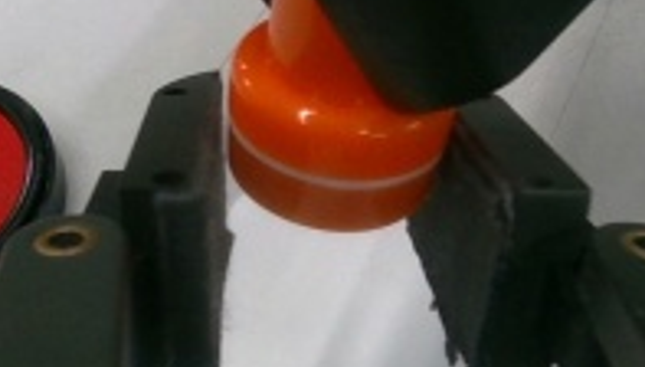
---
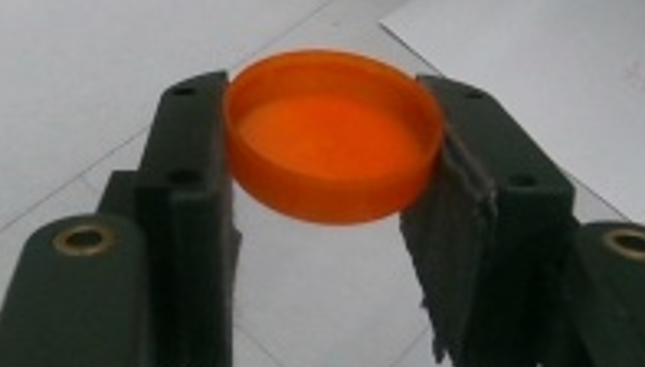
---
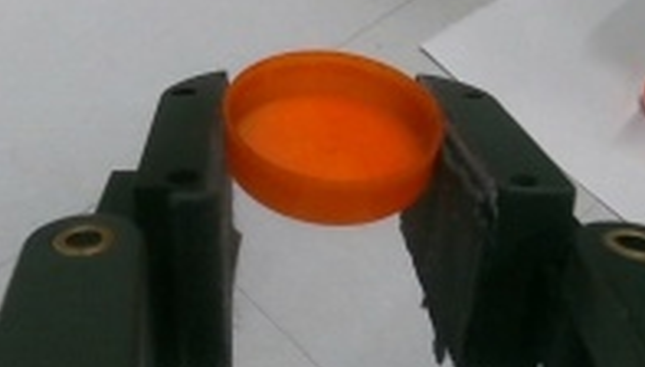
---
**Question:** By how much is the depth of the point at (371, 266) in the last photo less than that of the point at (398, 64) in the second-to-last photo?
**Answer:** 1.3 inches

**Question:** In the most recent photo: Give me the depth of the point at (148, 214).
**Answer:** About 3.2 inches

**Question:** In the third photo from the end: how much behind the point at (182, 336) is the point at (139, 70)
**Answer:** About 5.2 inches

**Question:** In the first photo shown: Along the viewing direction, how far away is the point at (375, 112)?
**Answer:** About 3.0 inches

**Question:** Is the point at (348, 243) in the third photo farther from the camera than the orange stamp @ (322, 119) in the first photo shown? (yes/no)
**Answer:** Yes

